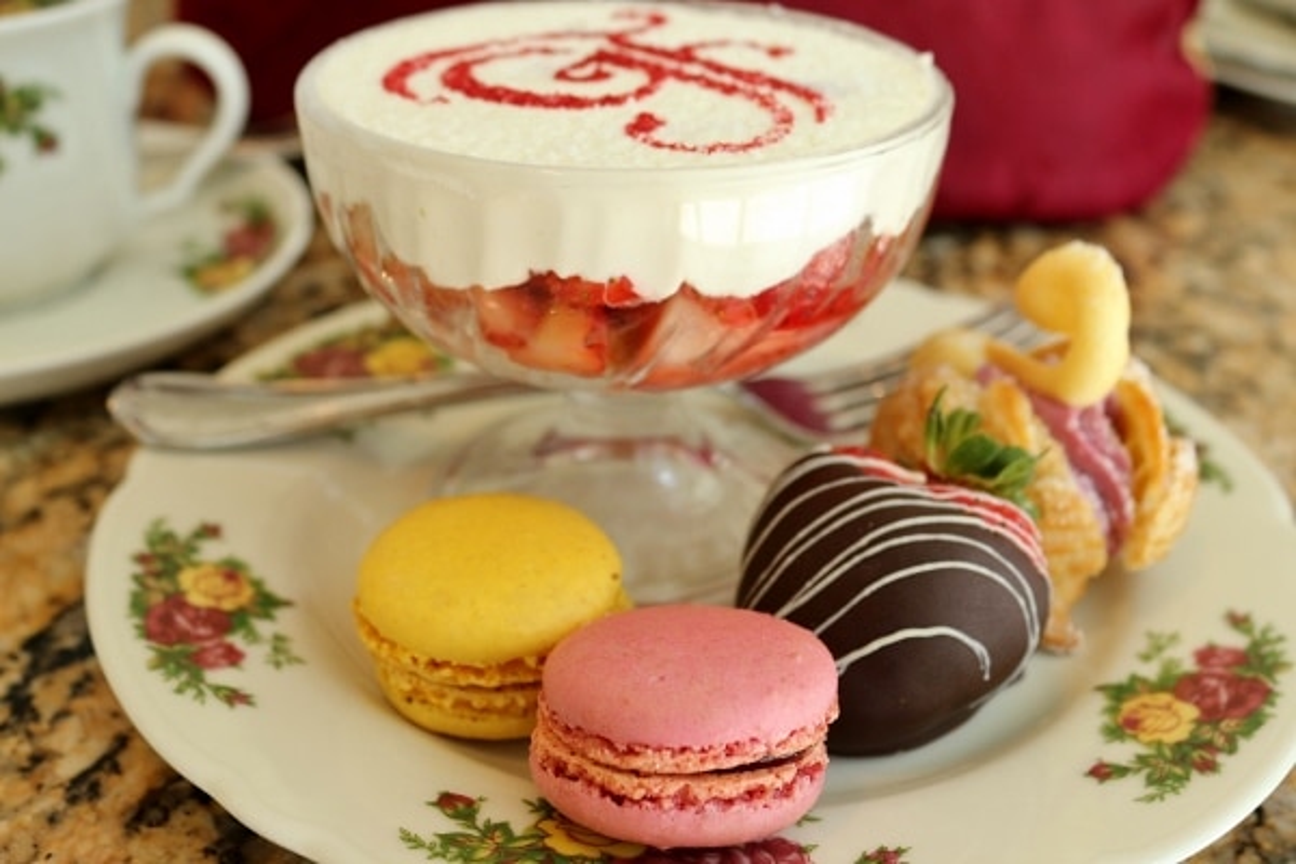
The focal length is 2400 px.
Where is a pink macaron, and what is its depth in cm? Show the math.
Location: (685, 724)
Edges: (532, 739), (837, 711)
Apparent span = √((837 - 532)² + (739 - 711)²) = 306 px
Actual span ≈ 4.2 cm
Depth = focal length × actual span / apparent span = 2400 × 4.2 / 306 = 32.9 cm
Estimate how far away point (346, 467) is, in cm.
44.6
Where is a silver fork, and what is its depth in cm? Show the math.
Location: (368, 398)
Edges: (115, 411), (1029, 340)
Apparent span = √((1029 - 115)² + (411 - 340)²) = 917 px
Actual span ≈ 17.2 cm
Depth = focal length × actual span / apparent span = 2400 × 17.2 / 917 = 45.0 cm
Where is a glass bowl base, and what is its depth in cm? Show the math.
Location: (638, 482)
Edges: (478, 435), (754, 513)
Apparent span = √((754 - 478)² + (513 - 435)²) = 287 px
Actual span ≈ 5.4 cm
Depth = focal length × actual span / apparent span = 2400 × 5.4 / 287 = 45.2 cm
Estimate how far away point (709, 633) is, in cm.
34.4
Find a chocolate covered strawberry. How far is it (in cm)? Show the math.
Location: (906, 579)
Edges: (884, 459), (927, 739)
Apparent span = √((927 - 884)² + (739 - 459)²) = 283 px
Actual span ≈ 4.3 cm
Depth = focal length × actual span / apparent span = 2400 × 4.3 / 283 = 36.5 cm
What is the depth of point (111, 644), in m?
0.37
